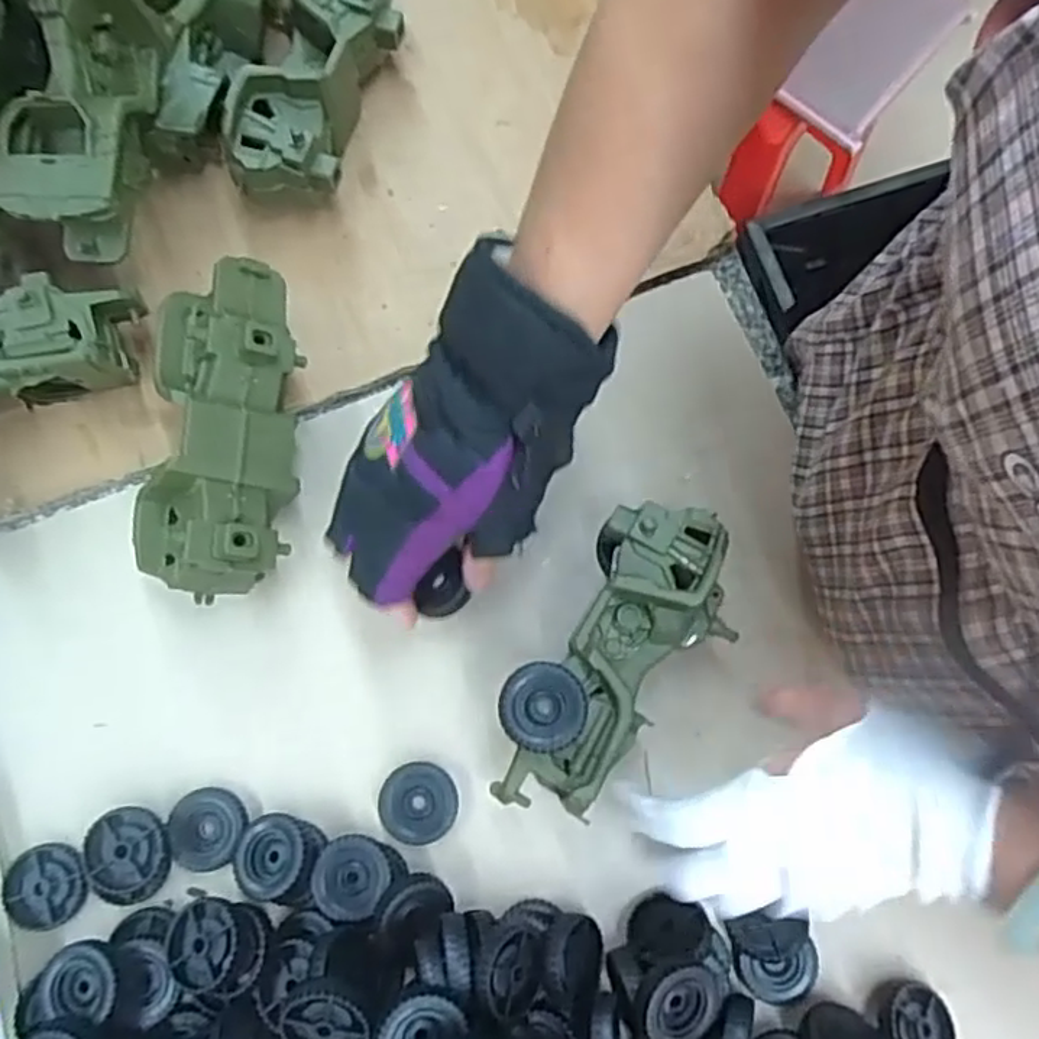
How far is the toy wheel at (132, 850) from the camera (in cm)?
46.3
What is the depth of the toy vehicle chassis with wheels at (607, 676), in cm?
46.3
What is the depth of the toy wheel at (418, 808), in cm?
47.8
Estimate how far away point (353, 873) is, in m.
0.445
